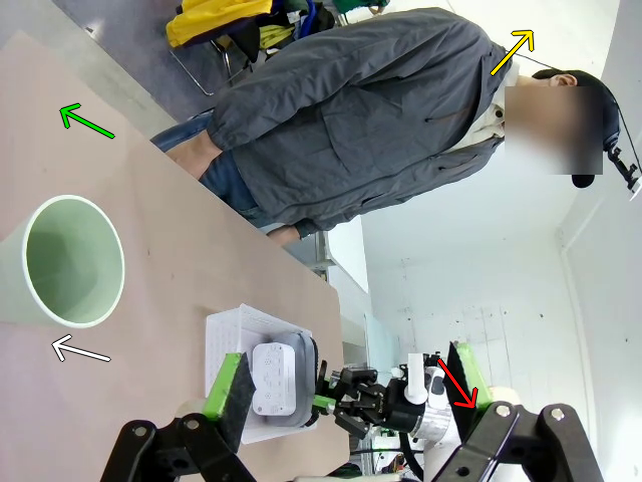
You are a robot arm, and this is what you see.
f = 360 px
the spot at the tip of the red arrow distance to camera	4.0 inches
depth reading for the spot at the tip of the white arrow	11.9 inches
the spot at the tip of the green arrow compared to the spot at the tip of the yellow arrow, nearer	The spot at the tip of the green arrow
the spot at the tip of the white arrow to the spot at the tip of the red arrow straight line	15.4 inches
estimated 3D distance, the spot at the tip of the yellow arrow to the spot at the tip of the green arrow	108.5 inches
